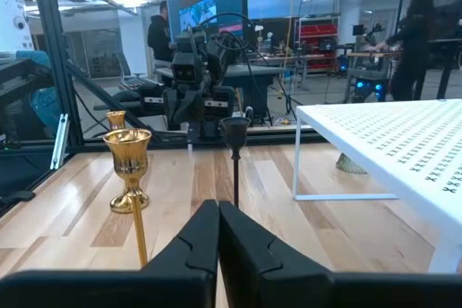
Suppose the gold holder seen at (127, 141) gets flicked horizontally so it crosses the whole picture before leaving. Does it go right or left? right
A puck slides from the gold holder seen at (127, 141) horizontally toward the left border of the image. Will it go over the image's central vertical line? no
